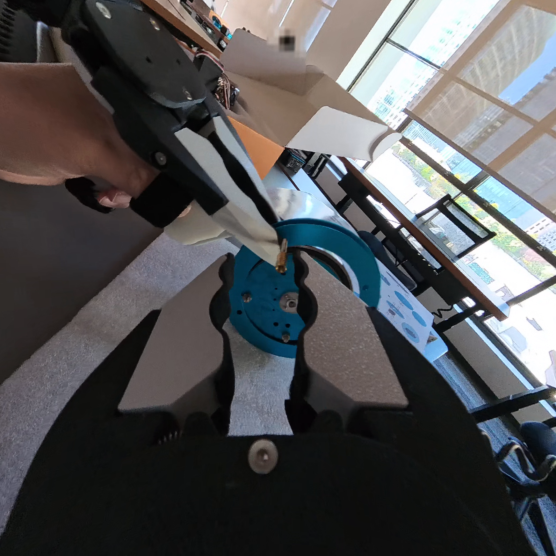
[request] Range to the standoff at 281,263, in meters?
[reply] The depth is 0.154 meters.
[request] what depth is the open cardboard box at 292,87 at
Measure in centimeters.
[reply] About 71.4 centimeters from the camera.
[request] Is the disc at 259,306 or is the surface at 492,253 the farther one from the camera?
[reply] That's the surface at 492,253.
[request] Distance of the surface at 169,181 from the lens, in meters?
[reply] 0.133 meters or so.
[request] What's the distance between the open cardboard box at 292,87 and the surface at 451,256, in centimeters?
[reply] Around 123.5 centimeters.
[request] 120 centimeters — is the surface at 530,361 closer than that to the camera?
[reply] no
